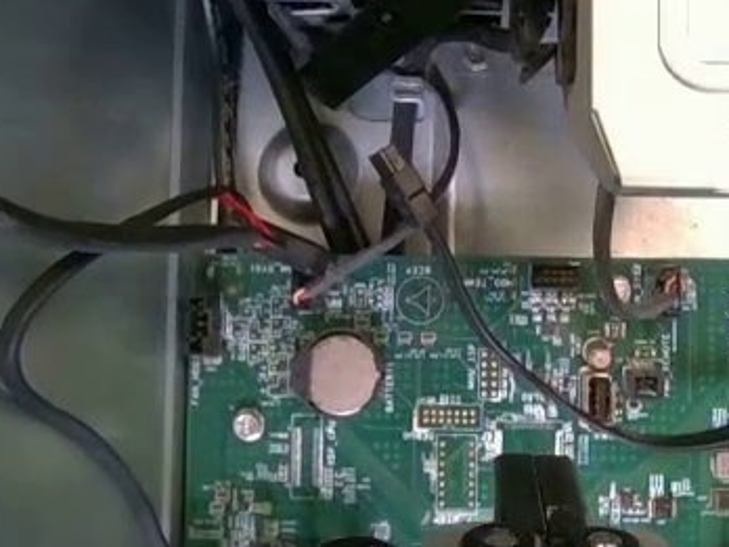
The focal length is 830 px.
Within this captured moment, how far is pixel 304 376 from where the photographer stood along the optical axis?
0.213 meters

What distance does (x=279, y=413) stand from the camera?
21.9 cm

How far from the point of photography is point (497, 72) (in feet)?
0.745

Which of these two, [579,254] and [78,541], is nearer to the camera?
[78,541]

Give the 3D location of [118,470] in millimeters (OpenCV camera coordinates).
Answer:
(-51, 42, 183)

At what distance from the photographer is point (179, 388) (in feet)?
0.722

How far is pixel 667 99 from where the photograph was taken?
0.417 feet

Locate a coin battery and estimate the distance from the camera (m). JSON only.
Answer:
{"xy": [342, 372], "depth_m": 0.212}

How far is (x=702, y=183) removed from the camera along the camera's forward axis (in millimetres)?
126

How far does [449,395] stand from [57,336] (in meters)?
0.097

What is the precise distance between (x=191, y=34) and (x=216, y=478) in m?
0.116

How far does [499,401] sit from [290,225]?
3.00 inches

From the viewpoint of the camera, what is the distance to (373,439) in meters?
0.215

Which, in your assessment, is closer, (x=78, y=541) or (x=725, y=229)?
(x=78, y=541)

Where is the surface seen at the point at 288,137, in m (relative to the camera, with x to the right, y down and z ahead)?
(-0.021, -0.039, 0.237)

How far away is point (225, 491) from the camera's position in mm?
221

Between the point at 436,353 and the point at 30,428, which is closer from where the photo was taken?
the point at 30,428

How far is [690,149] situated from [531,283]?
0.085 metres
